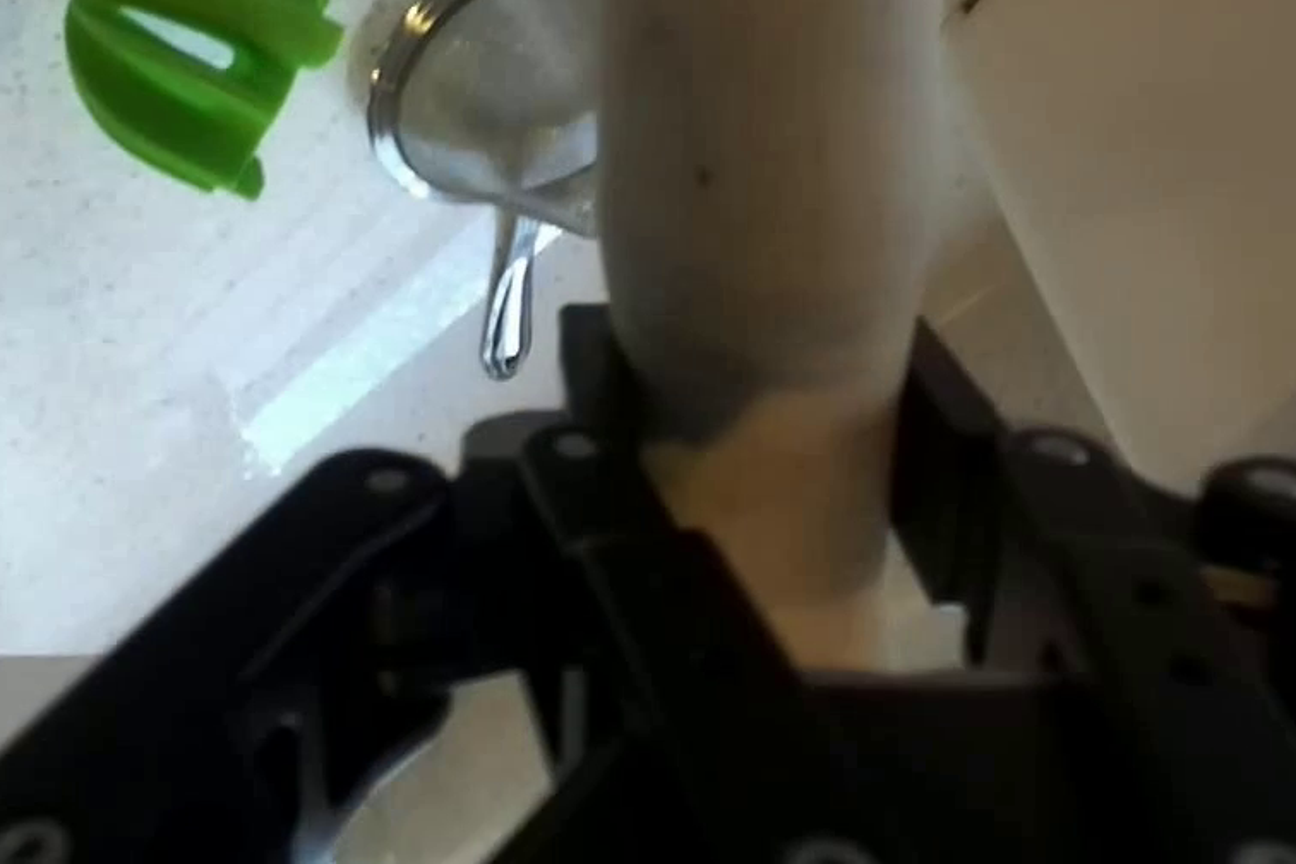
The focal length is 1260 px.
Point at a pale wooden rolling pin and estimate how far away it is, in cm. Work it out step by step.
Pixel: (770, 132)
Edge pixels: (600, 146), (933, 146)
Size in pixels = 933 − 600 = 333 px
True size ≈ 3.7 cm
Depth = focal length × true size ÷ size in pixels = 1260 × 3.7 ÷ 333 = 14.0 cm
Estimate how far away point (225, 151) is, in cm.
27.5
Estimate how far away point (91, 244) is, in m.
0.36
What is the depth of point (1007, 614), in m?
0.12
